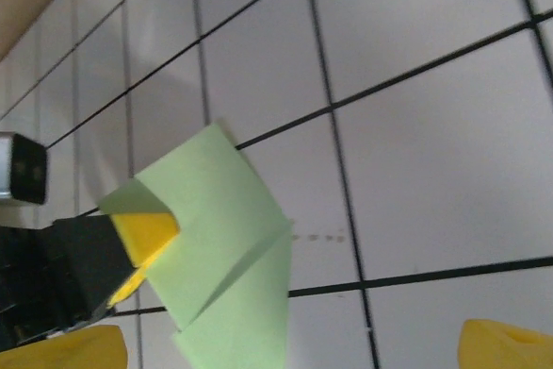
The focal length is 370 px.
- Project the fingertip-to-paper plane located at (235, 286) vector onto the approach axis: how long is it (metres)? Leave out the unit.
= 0.117
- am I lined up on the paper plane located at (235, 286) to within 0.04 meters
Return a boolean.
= false
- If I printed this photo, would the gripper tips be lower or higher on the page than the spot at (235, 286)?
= lower
